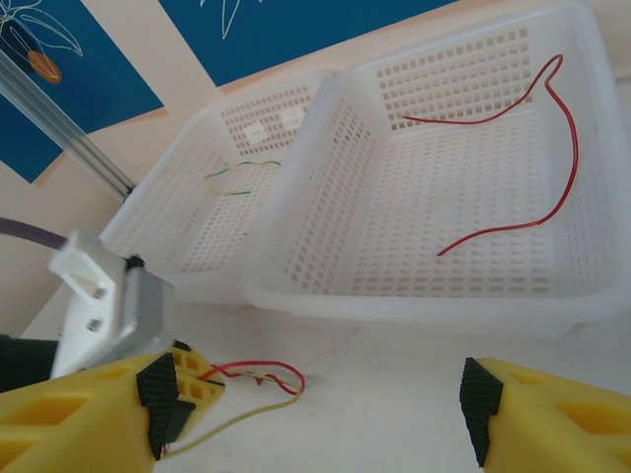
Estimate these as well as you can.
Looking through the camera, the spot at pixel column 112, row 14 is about 0.556 m away.
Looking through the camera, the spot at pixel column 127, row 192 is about 0.888 m away.
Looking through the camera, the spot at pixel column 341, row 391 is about 0.326 m away.
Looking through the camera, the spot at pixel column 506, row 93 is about 0.432 m away.
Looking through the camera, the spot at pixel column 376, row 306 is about 0.241 m away.
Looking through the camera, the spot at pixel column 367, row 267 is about 0.392 m away.
